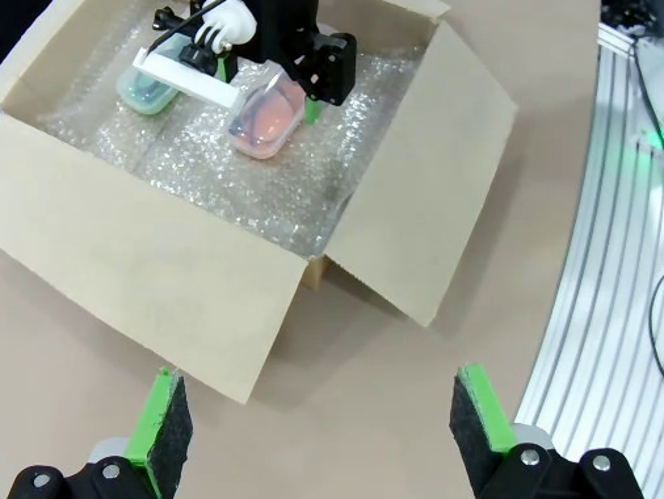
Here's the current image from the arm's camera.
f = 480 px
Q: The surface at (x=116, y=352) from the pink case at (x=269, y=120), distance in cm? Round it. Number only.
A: 27
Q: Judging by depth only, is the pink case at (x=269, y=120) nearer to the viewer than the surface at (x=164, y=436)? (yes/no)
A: no
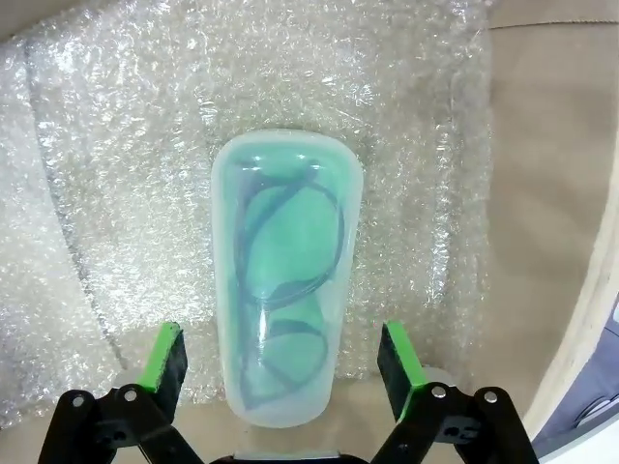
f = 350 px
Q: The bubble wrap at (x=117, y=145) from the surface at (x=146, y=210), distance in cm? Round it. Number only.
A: 3
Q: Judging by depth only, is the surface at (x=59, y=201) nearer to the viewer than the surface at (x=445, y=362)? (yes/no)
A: yes
